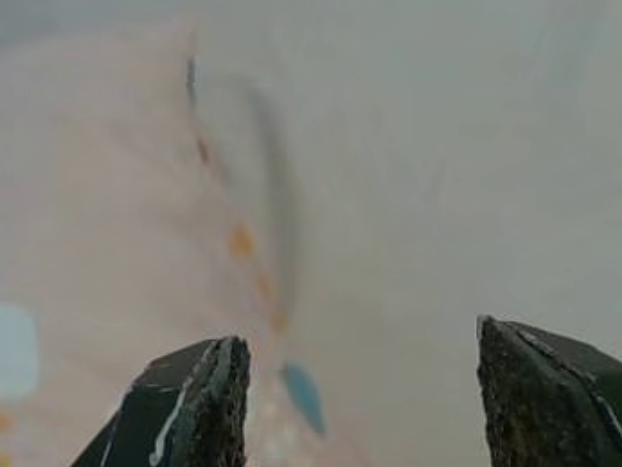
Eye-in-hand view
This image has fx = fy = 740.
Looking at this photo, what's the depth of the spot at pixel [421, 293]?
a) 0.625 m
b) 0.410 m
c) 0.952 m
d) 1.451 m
b
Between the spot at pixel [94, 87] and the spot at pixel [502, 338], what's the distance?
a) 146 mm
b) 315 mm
b
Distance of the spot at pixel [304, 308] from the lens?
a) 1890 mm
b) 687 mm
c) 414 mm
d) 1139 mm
c
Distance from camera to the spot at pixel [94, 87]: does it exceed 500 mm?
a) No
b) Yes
a
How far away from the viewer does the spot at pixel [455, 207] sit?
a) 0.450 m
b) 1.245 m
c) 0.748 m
a
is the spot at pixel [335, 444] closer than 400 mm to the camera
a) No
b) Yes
b
